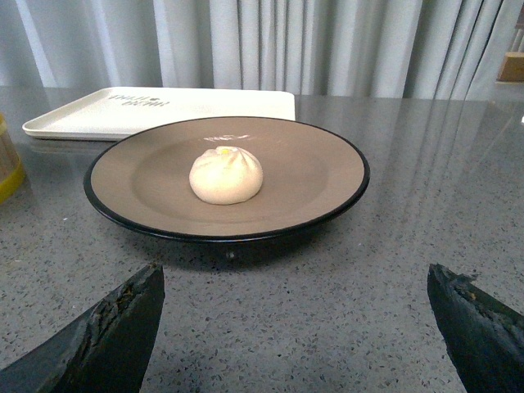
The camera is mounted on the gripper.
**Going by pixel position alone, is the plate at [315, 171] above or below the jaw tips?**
Above.

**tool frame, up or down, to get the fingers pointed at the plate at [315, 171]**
Down.

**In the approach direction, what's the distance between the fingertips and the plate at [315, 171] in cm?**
19.1 cm.

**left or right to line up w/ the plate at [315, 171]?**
Right.

